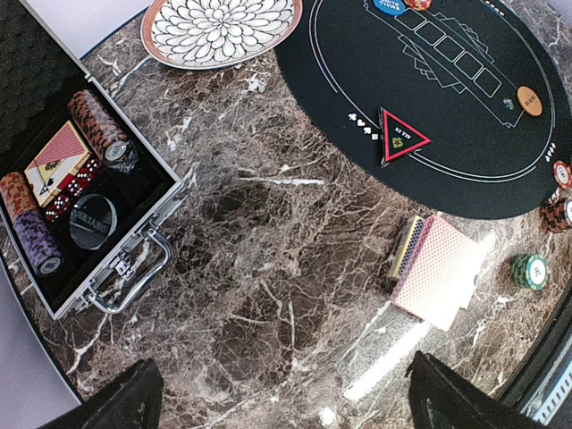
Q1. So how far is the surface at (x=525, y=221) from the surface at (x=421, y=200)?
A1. Somewhere around 153 mm.

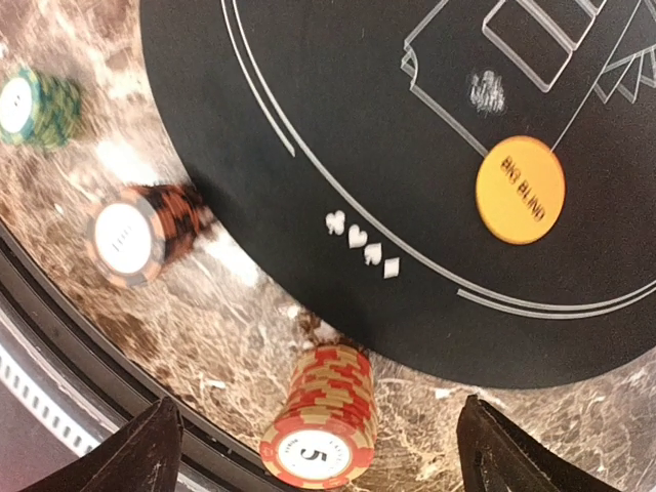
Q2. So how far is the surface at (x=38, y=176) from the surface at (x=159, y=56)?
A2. Somewhere around 101 mm.

